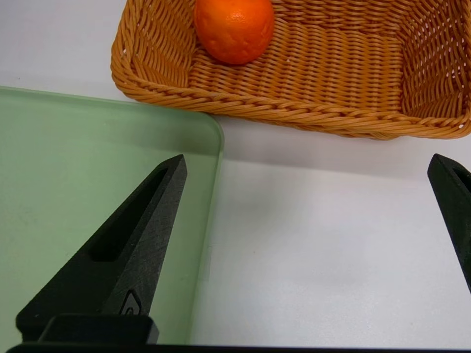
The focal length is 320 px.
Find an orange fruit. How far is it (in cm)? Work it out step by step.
Pixel: (233, 22)
Opposite edges: (196, 32), (273, 32)
Apparent size = 273 - 196 = 77 px
True size: about 7.0 cm
Depth = focal length * true size / apparent size = 320 * 7.0 / 77 = 29.1 cm
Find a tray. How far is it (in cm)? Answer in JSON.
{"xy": [61, 151], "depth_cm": 30.7}
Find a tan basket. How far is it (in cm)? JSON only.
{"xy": [366, 71], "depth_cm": 34.2}
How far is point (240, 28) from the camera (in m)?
0.275
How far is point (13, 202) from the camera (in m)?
0.290
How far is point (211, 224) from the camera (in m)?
0.300
